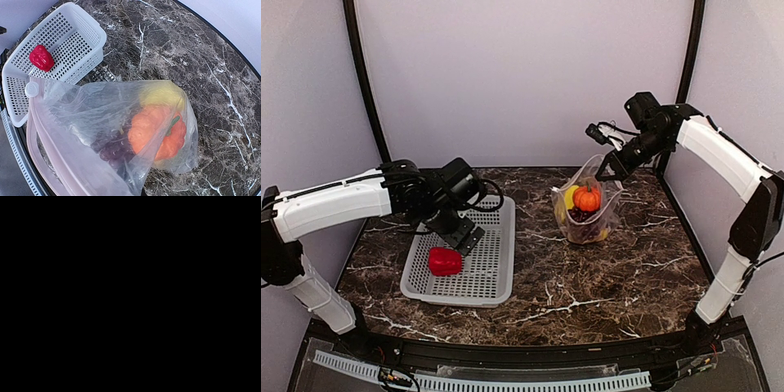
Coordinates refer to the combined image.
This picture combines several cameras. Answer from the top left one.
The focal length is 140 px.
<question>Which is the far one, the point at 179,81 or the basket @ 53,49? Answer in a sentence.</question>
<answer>That would be the basket @ 53,49.</answer>
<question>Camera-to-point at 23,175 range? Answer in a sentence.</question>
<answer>That's 36.5 cm.</answer>
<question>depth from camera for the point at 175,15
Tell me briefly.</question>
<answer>Maybe 38.4 cm.</answer>
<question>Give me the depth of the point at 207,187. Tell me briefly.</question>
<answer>Somewhere near 26.9 cm.</answer>
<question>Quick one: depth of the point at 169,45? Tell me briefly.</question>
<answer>About 36.6 cm.</answer>
